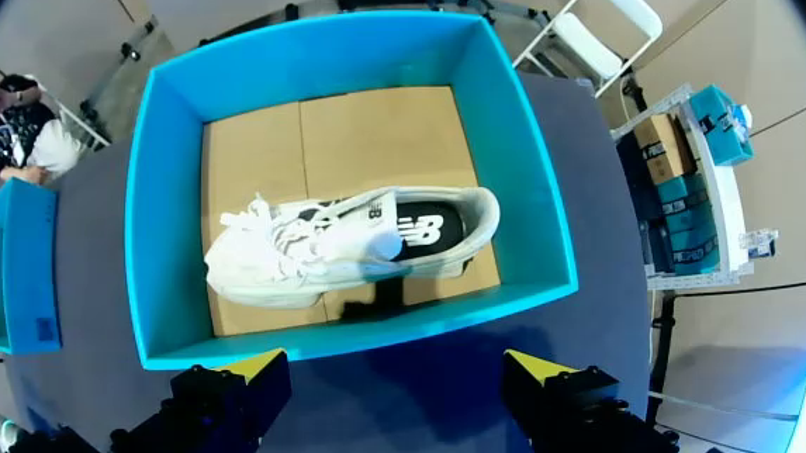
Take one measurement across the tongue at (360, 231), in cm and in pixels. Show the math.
Physical size ≈ 4.3 cm
Opposite edges: (360, 206), (360, 259)
Size in pixels = 259 - 206 = 53 px
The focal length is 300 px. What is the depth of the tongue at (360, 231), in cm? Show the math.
Depth = focal length × physical size / size in pixels = 300 × 4.3 / 53 = 24.3 cm
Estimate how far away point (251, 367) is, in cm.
8.8
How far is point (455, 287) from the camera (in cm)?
34.0
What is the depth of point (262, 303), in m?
0.26
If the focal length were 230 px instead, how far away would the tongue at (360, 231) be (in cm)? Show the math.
Depth = focal length × physical size / size in pixels = 230 × 4.3 / 53 = 18.7 cm
